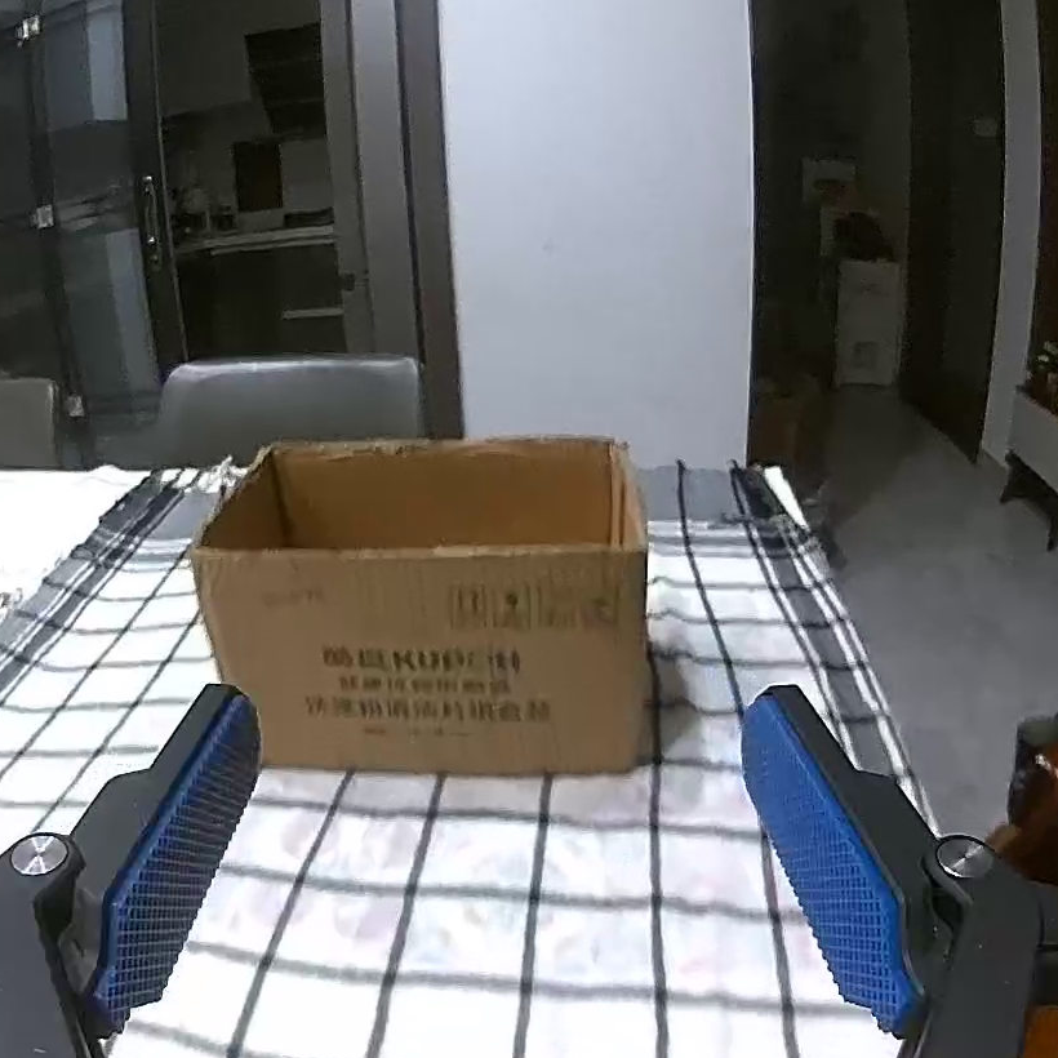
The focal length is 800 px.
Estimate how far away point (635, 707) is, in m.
0.403
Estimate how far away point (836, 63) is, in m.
3.174
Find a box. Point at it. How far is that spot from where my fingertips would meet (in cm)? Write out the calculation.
Where the fingertips would meet: at (507, 695), depth ≈ 12.9 cm
Box: at (432, 608), depth ≈ 38.1 cm
Ahead = object depth - fingertip depth = 38.1 - 12.9 = 25.2 cm
Right of the fingertips ≈ -3.4 cm
Down from the fingertips ≈ 2.7 cm
Straight-line distance = √(ahead² + right² + down²) = √(25.2² + (-3.4)² + 2.7²) = 25.6 cm
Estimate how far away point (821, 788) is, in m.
0.093
